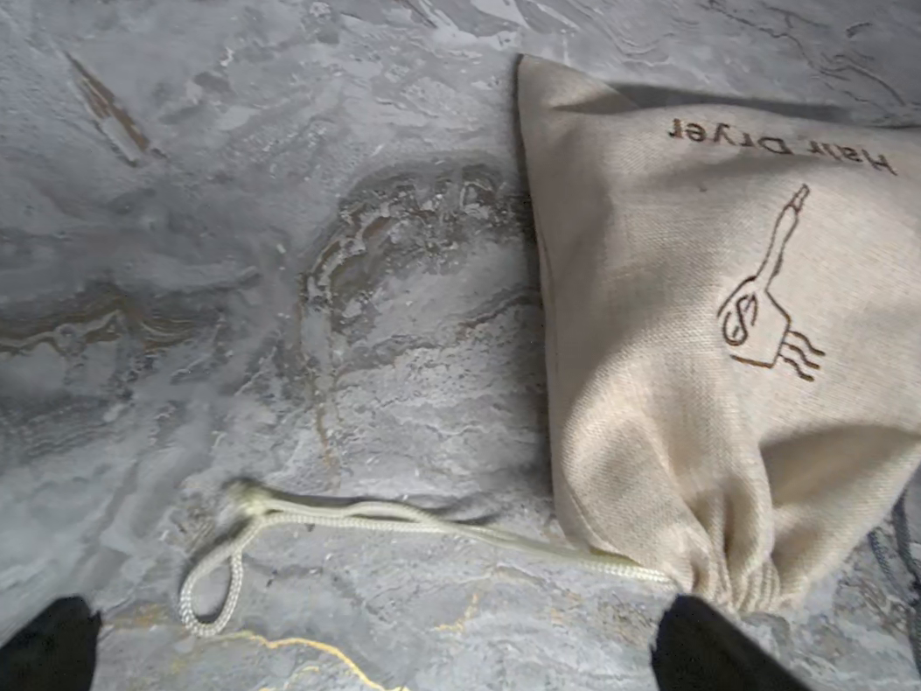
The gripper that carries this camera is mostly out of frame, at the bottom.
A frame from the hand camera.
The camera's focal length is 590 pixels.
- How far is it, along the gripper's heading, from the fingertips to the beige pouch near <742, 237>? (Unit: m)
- The beige pouch near <742, 237> is 0.136 m ahead.
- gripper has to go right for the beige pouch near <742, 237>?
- yes
